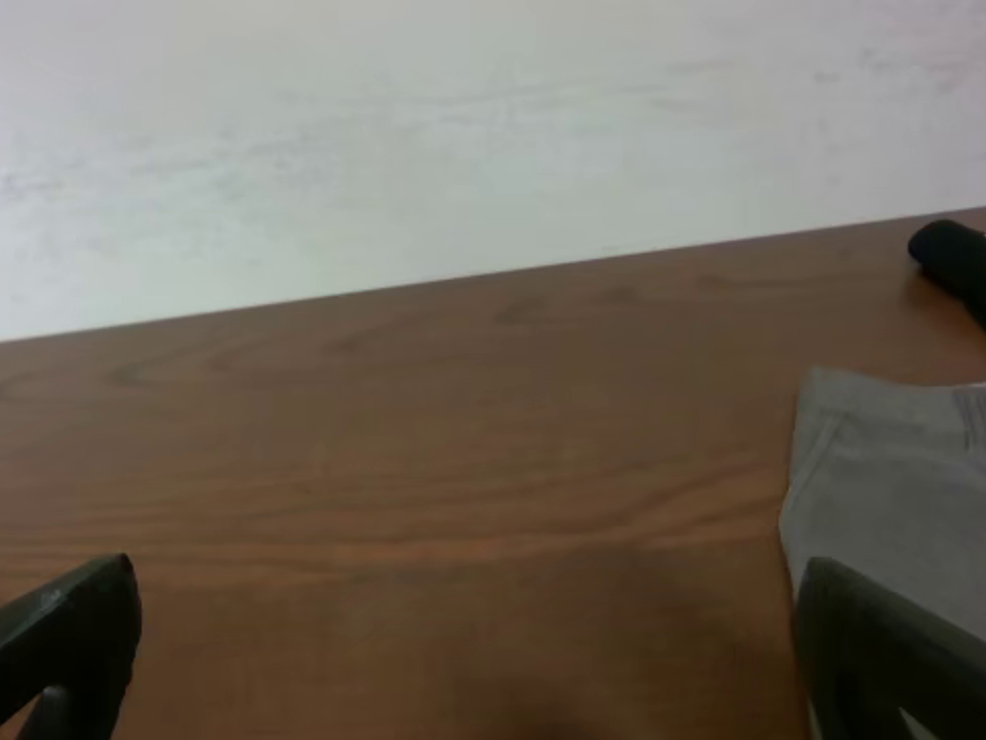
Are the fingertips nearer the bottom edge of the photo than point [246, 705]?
No.
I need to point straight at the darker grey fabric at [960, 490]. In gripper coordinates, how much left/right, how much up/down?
8.9 inches to the right, 4.2 inches down.
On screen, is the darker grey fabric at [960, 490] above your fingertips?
Yes.
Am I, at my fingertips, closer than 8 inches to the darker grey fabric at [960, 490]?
No.
